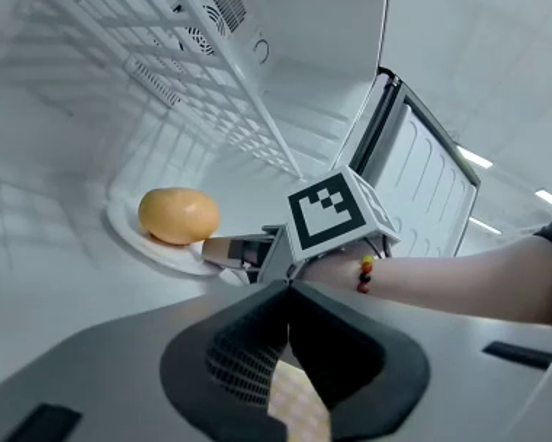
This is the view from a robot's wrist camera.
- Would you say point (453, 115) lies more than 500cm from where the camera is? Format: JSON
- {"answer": false}
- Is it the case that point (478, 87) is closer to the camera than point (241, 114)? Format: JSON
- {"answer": false}
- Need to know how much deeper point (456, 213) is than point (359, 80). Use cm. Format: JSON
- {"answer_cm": 13.1}
